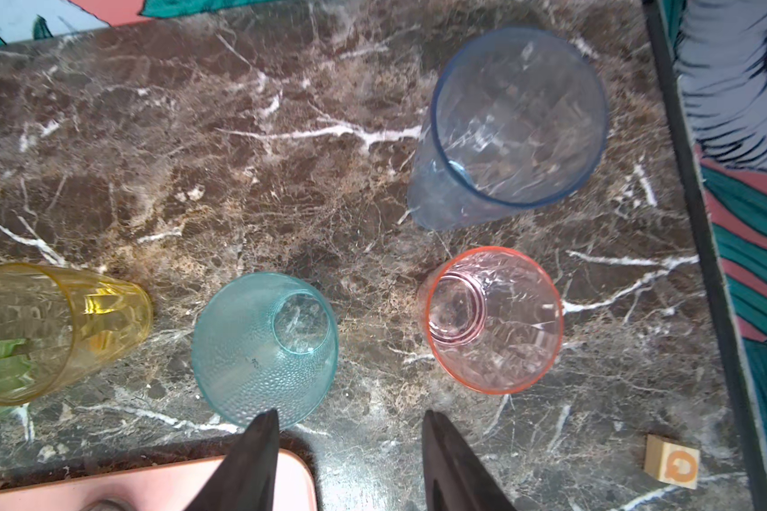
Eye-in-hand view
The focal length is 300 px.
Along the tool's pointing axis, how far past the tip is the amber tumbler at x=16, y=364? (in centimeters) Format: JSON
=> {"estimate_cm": 10.2}
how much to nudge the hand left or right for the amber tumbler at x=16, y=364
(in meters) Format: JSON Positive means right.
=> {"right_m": -0.237}
